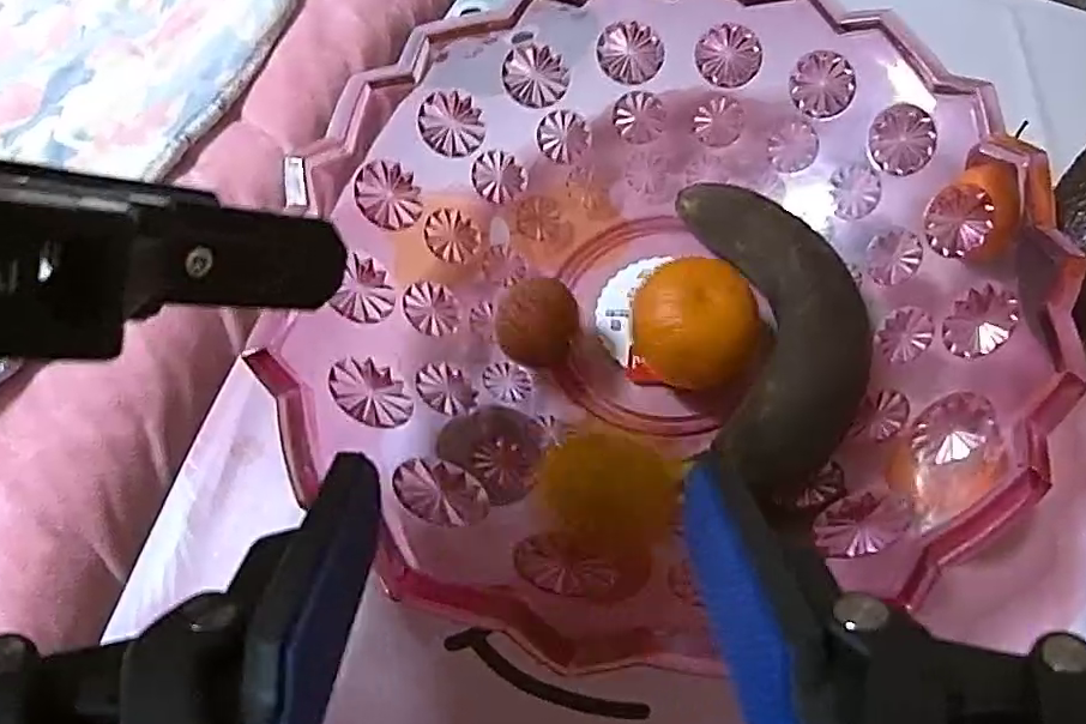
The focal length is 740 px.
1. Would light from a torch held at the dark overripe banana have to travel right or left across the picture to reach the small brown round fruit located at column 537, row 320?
left
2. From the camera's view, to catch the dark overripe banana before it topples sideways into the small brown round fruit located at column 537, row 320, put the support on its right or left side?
left
